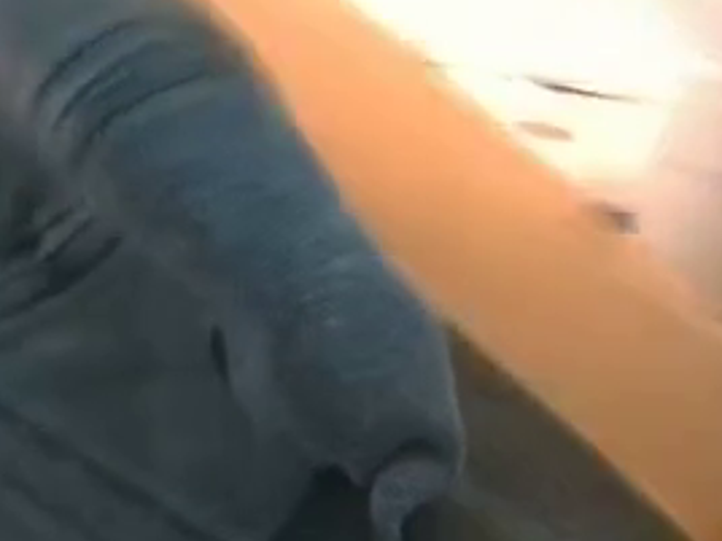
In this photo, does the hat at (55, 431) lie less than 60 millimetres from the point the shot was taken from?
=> No.
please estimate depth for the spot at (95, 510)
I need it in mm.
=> 142 millimetres or so.
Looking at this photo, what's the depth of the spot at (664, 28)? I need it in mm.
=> Estimated at 177 millimetres.
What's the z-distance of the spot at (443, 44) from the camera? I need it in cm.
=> That's 17 centimetres.
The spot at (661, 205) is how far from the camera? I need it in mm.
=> Its depth is about 173 millimetres.
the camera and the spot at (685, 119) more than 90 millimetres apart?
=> Yes.
